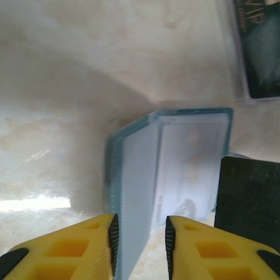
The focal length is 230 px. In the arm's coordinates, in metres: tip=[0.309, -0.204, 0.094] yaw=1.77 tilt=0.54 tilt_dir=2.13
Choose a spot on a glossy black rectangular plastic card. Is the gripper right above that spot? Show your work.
Glossy black rectangular plastic card: at (267, 204)
Going straight down, the gripper lands at: (87, 164)
Gap right in the image ≈ 0.065 m
Gap up in the image ≈ -0.003 m
Image right, in the arm's axes = (cos(yaw), sin(yaw)) = (cos(1.77), sin(1.77)) = (-0.198, 0.980)
Image up, in the arm's axes = (-sin(yaw), cos(yaw)) = (-0.980, -0.198)
Move = gap right × image right + gap up × image up = 0.065 × (-0.198, 0.980) + (-0.003) × (-0.980, -0.198) = (-0.010, 0.064) m
New position = tip + move = (0.309, -0.204) + (-0.010, 0.064) = (0.299, -0.140) m
Length of the move = √((-0.010)² + 0.064²) = 0.065 m
Lined up (within 0.02 m)? 0.065 ≥ 0.02, so no
